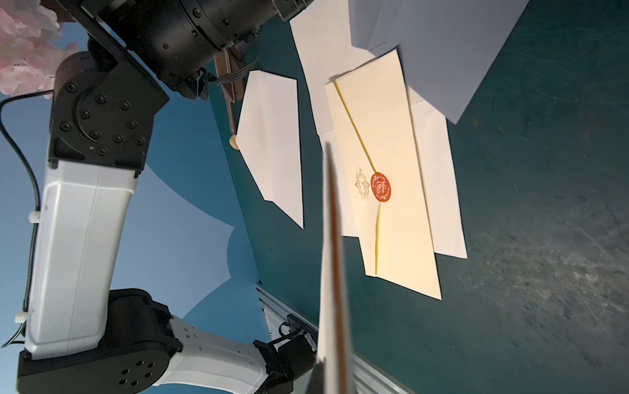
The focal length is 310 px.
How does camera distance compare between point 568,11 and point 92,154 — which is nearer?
point 568,11

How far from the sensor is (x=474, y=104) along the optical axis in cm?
22.0

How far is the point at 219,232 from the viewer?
821 millimetres

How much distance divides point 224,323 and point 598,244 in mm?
827

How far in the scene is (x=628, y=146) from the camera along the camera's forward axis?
15.6 centimetres

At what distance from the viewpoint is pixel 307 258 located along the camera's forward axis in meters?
0.531

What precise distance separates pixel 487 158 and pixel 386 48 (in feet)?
0.409

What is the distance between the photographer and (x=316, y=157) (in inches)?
16.50

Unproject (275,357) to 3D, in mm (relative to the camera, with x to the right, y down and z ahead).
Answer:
(-70, 272, 554)

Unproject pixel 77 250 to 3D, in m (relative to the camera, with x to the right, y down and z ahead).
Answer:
(-0.198, 0.042, 0.263)

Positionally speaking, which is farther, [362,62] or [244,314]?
[244,314]

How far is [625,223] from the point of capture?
0.164m

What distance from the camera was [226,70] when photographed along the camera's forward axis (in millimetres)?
574

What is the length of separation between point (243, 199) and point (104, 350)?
1.516 ft

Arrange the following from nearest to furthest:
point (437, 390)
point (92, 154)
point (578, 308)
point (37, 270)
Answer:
point (578, 308) < point (92, 154) < point (37, 270) < point (437, 390)

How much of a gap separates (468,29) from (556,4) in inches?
2.02

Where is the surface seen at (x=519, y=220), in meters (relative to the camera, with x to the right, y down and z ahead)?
(0.144, 0.016, 0.212)

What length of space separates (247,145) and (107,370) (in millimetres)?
349

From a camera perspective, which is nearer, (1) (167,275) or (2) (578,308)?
(2) (578,308)

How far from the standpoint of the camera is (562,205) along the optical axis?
187mm

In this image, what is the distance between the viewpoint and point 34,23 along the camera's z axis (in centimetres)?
33.4

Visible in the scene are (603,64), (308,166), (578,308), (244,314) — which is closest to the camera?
(603,64)

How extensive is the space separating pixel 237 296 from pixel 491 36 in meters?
0.807
